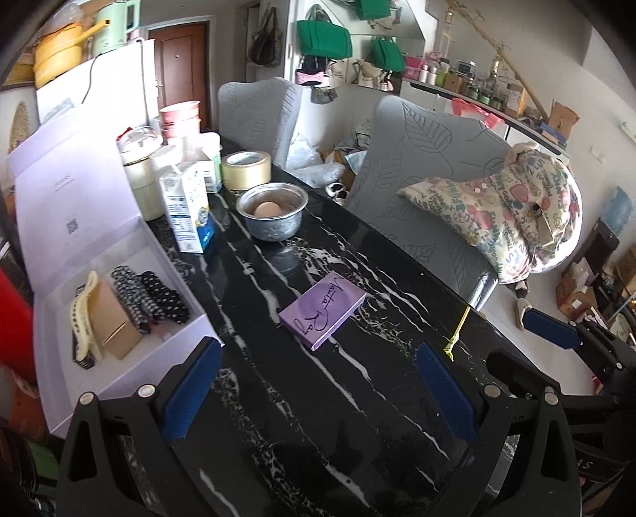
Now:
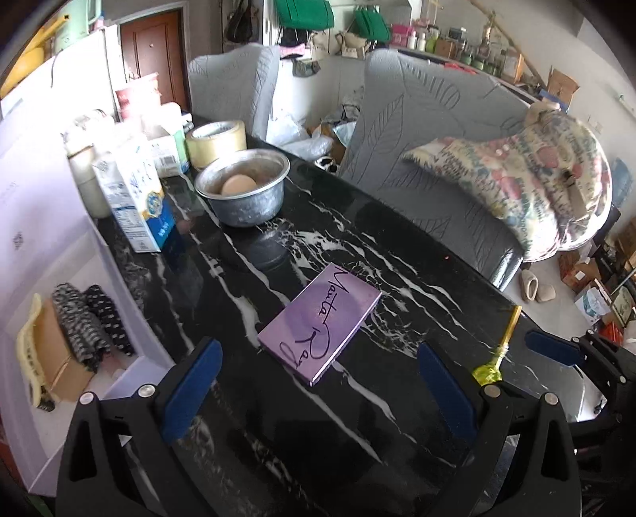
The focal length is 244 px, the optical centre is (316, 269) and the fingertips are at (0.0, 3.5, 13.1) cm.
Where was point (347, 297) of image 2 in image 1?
[342, 294]
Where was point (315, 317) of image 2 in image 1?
[319, 304]
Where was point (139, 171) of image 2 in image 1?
[195, 190]
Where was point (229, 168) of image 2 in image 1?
[260, 195]
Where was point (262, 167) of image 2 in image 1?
[285, 196]
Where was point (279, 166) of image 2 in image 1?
[299, 197]
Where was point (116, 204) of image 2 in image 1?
[174, 212]
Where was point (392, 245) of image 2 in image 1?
[379, 263]
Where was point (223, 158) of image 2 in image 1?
[257, 187]
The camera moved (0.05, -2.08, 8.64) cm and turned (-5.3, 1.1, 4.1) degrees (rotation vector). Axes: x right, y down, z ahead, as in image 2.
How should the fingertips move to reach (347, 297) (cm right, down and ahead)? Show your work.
Match in image 1: (342, 294)
Lens distortion: small
Corrected for the turn = (342, 294) rotated by (5.3, -1.1, -4.1) degrees = (338, 270)
Shift in y = 270 - 297 = -27 px
Pixels from centre = 270 - 269 = 1 px
Depth = (focal length * move down - pixels from centre * move ahead) / shift = (244 * (-2.08) - 1 * 8.64) / (-27) = (-507.52 - 8.64) / (-27) = -516.16 / (-27) = 19.1 cm
Right of the camera = (x - centre x) * depth / focal length = (347 - 316) * 19.1 / 244 = 2.4 cm
Down from the camera = (y - centre y) * depth / focal length = (297 - 269) * 19.1 / 244 = 2.2 cm
Offset = (right, down, depth) - fingertips = (2.4, 2.2, 19.1) - (0.0, 3.5, 13.1) = (2.4, -1.3, 6.0) cm
Between the fingers? no
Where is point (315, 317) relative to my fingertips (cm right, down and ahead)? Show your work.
Match in image 1: (319, 304)
Lens distortion: small
Corrected for the turn = (319, 304) rotated by (5.3, -1.1, -4.1) degrees = (316, 281)
Shift in y = 281 - 317 = -36 px
Pixels from centre = 281 - 269 = 12 px
Depth = (focal length * move down - pixels from centre * move ahead) / shift = (244 * (-2.08) - 12 * 8.64) / (-36) = (-507.52 - 103.68) / (-36) = -611.2 / (-36) = 17.0 cm
Right of the camera = (x - centre x) * depth / focal length = (315 - 316) * 17.0 / 244 = -0.1 cm
Down from the camera = (y - centre y) * depth / focal length = (317 - 269) * 17.0 / 244 = 3.3 cm
Offset = (right, down, depth) - fingertips = (-0.1, 3.3, 17.0) - (0.0, 3.5, 13.1) = (-0.1, -0.2, 3.9) cm
Between the fingers? no
